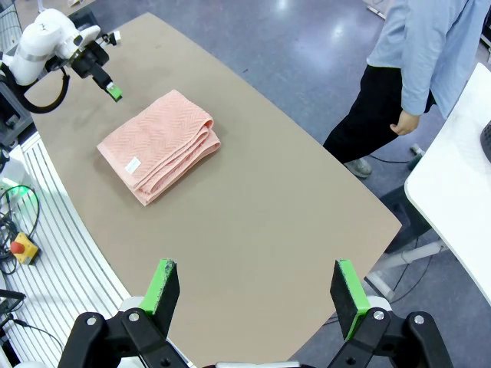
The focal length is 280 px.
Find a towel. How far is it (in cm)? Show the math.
Pixel: (150, 151)
Endpoints: (120, 176), (203, 110)
Size in pixels = √((203 − 120)² + (176 − 110)²) = 106 px
Actual size ≈ 25.4 cm
Depth = focal length × actual size / size in pixels = 280 × 25.4 / 106 = 67.1 cm
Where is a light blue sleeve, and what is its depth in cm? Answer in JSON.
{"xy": [430, 18], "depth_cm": 50.5}
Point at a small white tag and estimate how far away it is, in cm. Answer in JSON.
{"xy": [132, 166], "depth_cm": 61.3}
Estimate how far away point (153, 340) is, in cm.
8.1
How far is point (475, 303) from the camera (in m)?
1.389
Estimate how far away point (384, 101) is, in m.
0.837
